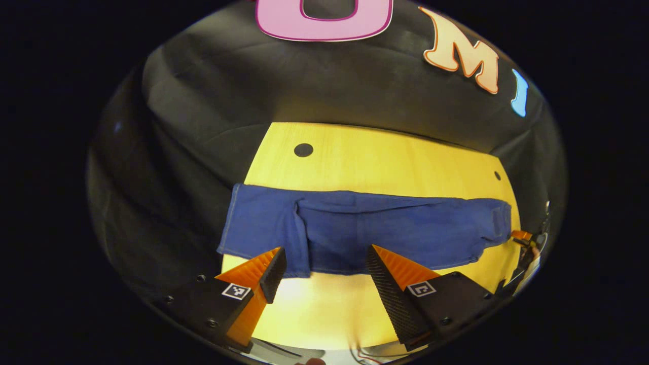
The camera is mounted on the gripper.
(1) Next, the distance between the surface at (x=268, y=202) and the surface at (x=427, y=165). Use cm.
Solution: Approximately 47.3 centimeters.
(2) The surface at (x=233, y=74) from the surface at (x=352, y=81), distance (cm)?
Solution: Around 31.6 centimeters.
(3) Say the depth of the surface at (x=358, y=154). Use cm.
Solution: It's 45.0 centimeters away.
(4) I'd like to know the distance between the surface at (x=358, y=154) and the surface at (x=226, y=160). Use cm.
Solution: approx 54.2 centimeters
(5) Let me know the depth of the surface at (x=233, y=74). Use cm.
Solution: It's about 28.1 centimeters away.
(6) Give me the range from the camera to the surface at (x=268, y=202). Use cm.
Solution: 35.3 centimeters or so.
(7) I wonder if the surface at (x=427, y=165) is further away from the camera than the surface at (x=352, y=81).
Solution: Yes
